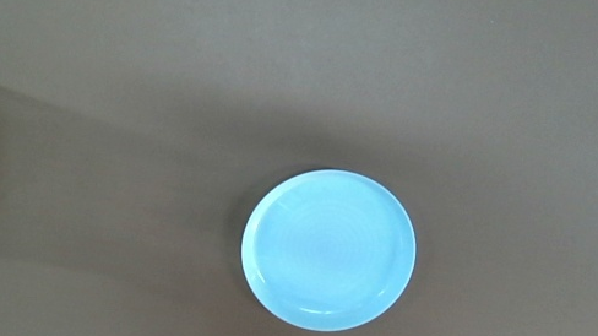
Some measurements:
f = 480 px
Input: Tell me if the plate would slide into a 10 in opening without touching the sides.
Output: Yes
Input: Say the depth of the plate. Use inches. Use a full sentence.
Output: Seen from the camera, the plate lies at a depth of 20.4 in.
